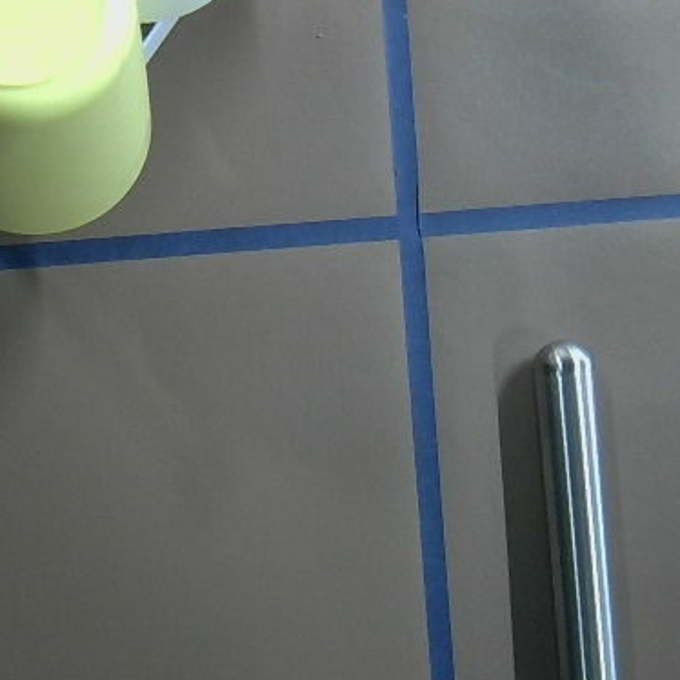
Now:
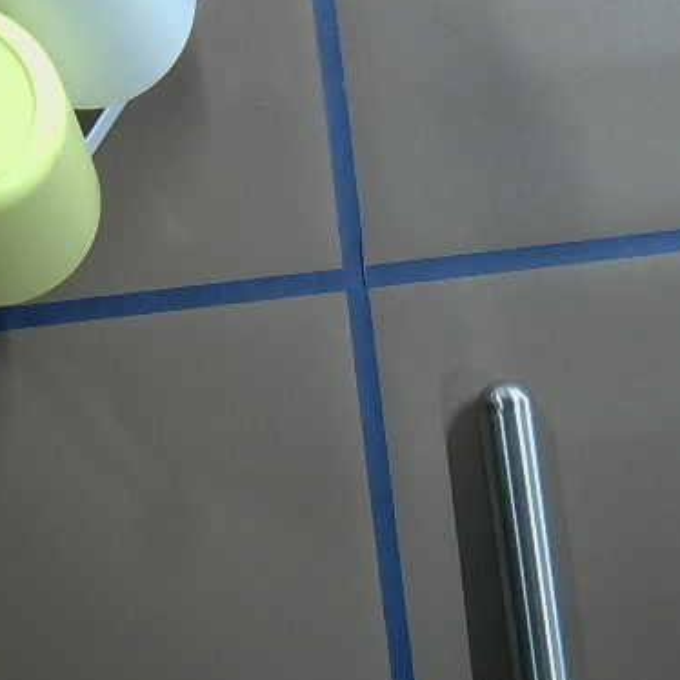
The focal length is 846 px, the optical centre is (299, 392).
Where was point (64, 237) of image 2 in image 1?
[115, 160]
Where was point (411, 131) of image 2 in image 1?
[476, 70]
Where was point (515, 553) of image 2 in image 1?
[567, 523]
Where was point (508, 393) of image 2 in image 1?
[568, 354]
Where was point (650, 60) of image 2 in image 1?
out of view
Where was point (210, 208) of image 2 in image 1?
[257, 144]
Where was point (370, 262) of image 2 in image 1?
[426, 210]
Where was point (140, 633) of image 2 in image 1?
[168, 593]
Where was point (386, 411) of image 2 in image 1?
[436, 369]
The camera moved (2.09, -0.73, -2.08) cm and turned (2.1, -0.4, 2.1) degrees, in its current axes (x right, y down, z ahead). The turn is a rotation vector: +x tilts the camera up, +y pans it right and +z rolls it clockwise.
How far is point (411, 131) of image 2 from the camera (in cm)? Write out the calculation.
Same point in image 1: (476, 70)
Lens distortion: small
Without the rotation = (476, 70) rotated by (-2.1, 0.4, -2.1) degrees = (469, 98)
Disparity in x = 469 - 411 = 58 px
Pixels from centre = 469 - 299 = 170 px
Depth = (focal length * move right - pixels from centre * move ahead) / disparity = (846 * 2.09 - 170 * (-2.08)) / 58 = (1768.14 - (-353.6)) / 58 = 2121.74 / 58 = 36.6 cm
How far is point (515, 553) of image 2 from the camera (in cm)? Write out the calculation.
Same point in image 1: (567, 523)
Lens distortion: small
Without the rotation = (567, 523) rotated by (-2.1, 0.4, -2.1) degrees = (580, 545)
Disparity in x = 580 - 515 = 65 px
Pixels from centre = 580 - 299 = 281 px
Depth = (focal length * move right - pixels from centre * move ahead) / disparity = (846 * 2.09 - 281 * (-2.08)) / 65 = (1768.14 - (-584.48)) / 65 = 2352.62 / 65 = 36.2 cm
